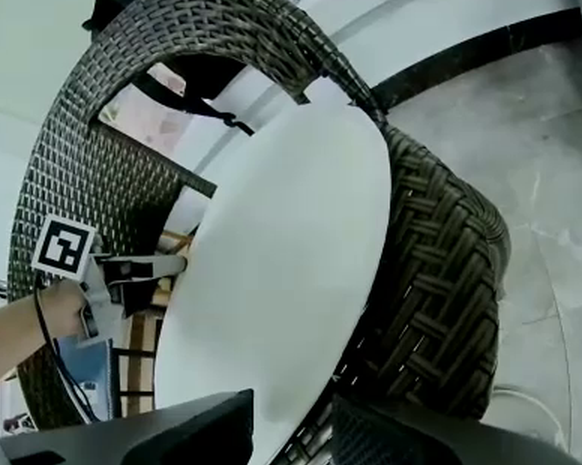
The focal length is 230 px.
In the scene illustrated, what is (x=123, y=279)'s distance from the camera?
242 mm

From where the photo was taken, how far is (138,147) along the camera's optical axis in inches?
11.77

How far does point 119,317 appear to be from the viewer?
229mm

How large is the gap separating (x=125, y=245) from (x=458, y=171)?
695mm

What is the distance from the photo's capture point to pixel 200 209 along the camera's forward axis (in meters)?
1.03

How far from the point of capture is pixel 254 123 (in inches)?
27.80

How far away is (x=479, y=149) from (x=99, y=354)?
4.296 ft

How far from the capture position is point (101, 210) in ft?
0.97

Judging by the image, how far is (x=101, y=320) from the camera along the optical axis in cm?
20.8

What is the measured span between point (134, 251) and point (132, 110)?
0.60m

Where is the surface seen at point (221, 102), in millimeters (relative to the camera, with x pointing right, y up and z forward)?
(-198, 382, 627)

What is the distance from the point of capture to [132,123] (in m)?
0.67

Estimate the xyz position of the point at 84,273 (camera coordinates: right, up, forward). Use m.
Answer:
(-0.230, -0.034, 0.198)

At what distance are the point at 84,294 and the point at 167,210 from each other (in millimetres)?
176

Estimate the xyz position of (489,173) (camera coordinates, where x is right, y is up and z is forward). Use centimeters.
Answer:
(43.6, 15.4, 41.6)

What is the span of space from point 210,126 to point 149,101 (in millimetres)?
227

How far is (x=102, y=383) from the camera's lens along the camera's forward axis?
0.50 m
